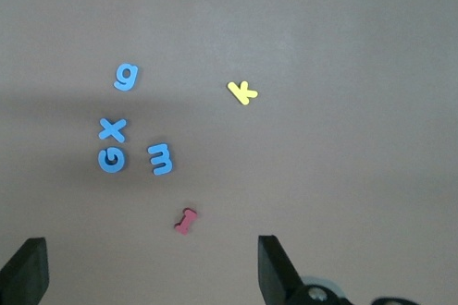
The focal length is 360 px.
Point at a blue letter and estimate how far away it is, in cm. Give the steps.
Position in the image: (124, 82)
Edges: (123, 90), (128, 63)
Size in pixels = sqrt((128 - 123)^2 + (90 - 63)^2) = 27 px
Actual size: about 3.3 cm
Distance from the camera = focal length * actual size / size in pixels = 360 * 3.3 / 27 = 44.0 cm
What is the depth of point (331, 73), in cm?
43.1
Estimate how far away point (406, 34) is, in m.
0.427
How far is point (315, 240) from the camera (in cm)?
45.3
